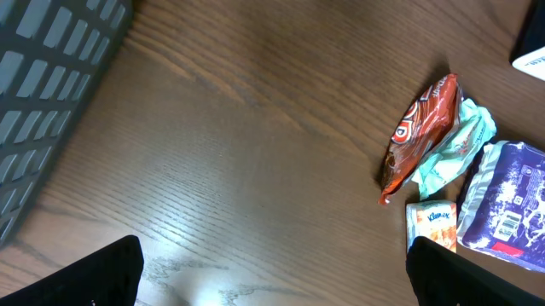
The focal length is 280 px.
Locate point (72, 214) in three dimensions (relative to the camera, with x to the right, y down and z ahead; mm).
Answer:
(-218, 67, 301)

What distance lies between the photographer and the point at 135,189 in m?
0.306

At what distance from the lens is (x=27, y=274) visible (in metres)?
0.301

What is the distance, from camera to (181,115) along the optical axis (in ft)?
1.001

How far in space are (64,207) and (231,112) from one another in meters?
0.209

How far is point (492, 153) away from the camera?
32.2 cm

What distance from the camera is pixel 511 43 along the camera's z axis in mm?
344

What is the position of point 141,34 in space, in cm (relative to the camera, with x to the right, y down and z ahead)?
(-13.9, -12.6, 29.3)

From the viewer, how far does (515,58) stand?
1.102ft

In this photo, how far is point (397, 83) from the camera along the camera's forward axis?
1.084 ft

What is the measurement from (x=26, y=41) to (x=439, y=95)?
35.5 centimetres

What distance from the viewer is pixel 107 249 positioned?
7.9 cm

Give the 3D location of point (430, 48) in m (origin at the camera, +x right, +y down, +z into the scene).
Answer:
(0.191, -0.127, 0.332)

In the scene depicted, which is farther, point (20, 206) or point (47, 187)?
point (47, 187)

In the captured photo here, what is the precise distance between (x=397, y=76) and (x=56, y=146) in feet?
1.226

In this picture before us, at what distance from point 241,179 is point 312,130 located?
10.0cm

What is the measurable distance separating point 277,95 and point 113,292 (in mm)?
263

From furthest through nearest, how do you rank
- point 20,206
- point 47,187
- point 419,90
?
point 419,90, point 47,187, point 20,206

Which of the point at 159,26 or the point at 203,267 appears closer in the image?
the point at 159,26

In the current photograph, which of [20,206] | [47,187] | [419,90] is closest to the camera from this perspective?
[20,206]

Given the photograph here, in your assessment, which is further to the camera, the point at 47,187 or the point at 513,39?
the point at 513,39

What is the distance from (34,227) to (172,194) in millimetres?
150

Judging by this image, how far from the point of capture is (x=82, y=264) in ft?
0.230
